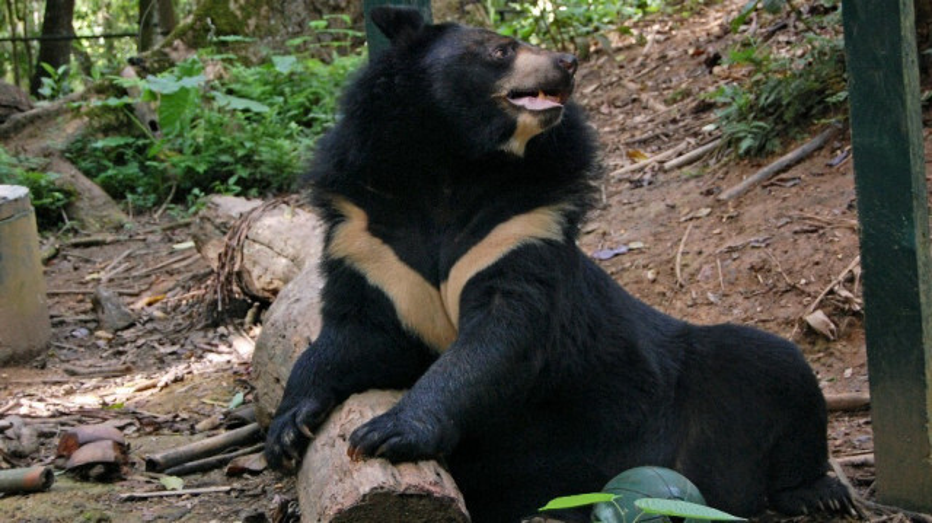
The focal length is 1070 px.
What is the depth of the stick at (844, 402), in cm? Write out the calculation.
Edges: (826, 403), (870, 401)
Physical size ≈ 19.0 cm
Apparent size = sqrt((870 - 826)^2 + (403 - 401)^2) = 44 px
Depth = focal length * physical size / apparent size = 1070 * 19.0 / 44 = 462.0 cm
